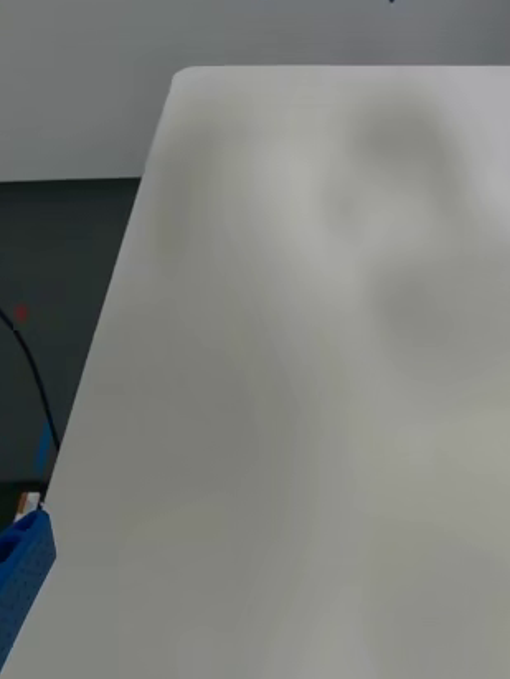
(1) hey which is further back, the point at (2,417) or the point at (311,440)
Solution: It would be the point at (2,417).
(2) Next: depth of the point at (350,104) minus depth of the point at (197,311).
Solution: It's 12.3 in farther away.
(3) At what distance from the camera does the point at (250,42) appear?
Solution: 72.6 in, roughly.
